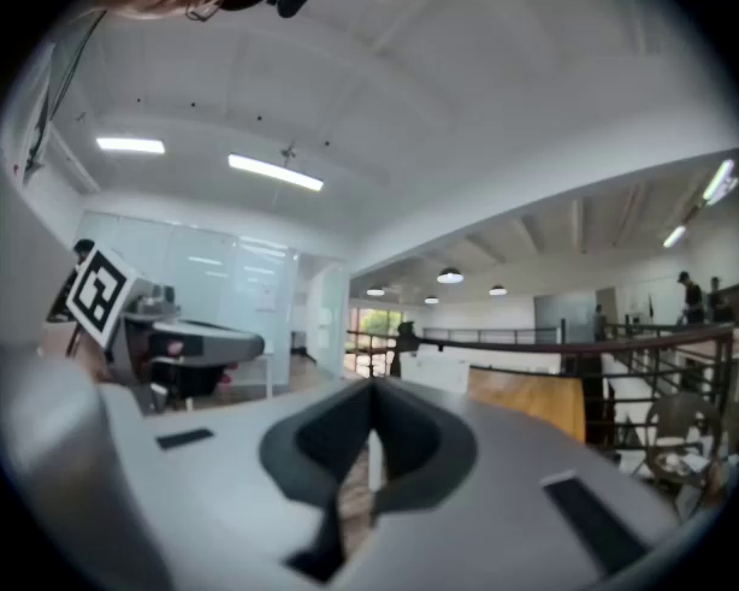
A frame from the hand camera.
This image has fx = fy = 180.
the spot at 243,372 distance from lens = 2.44 metres
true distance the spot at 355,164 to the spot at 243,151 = 1.94 metres
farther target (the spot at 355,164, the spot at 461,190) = The spot at 355,164
